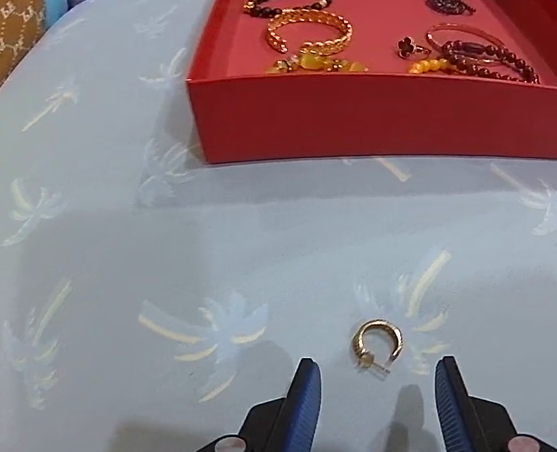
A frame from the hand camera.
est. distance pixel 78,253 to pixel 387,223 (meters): 0.142
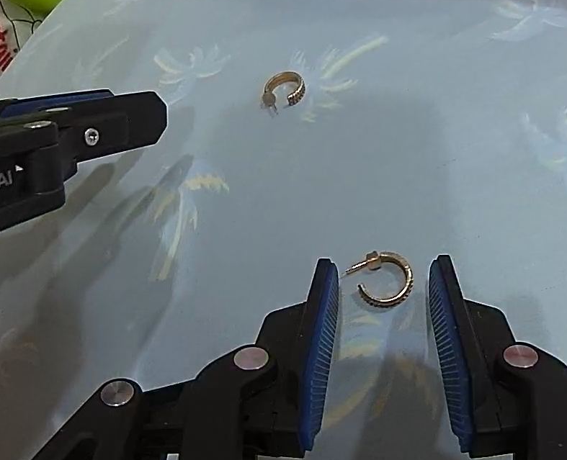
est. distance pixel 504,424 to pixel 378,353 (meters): 0.065
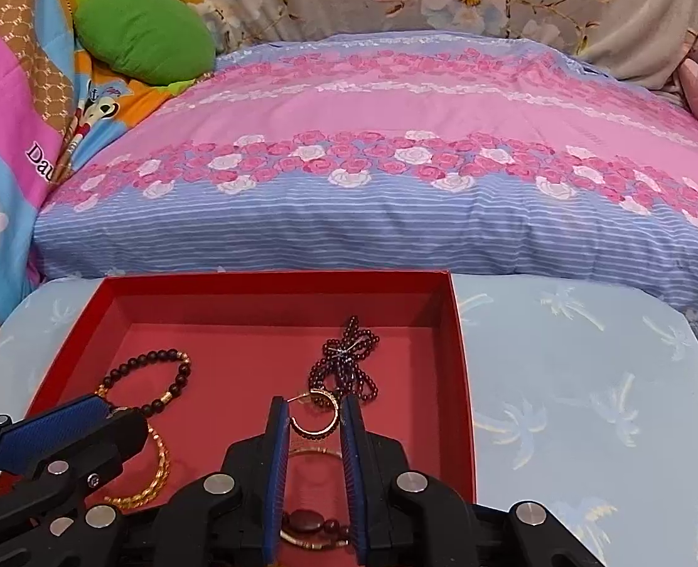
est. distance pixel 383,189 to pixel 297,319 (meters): 0.137
